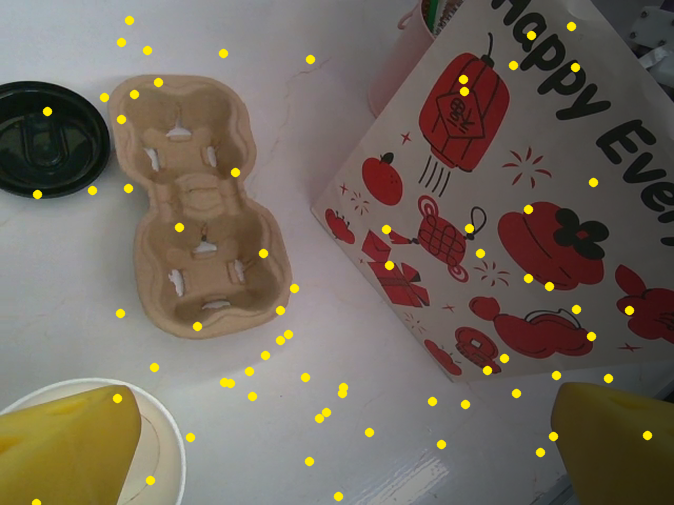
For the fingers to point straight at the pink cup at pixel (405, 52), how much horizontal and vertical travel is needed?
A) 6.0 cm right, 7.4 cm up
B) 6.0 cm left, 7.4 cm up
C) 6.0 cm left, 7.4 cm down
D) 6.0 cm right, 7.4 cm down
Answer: A
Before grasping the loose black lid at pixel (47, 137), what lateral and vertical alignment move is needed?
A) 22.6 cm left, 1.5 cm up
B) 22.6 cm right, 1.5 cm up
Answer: A
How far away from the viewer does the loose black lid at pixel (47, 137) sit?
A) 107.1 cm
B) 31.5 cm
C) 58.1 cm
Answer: B
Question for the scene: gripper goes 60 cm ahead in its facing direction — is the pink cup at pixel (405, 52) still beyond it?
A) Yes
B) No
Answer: B
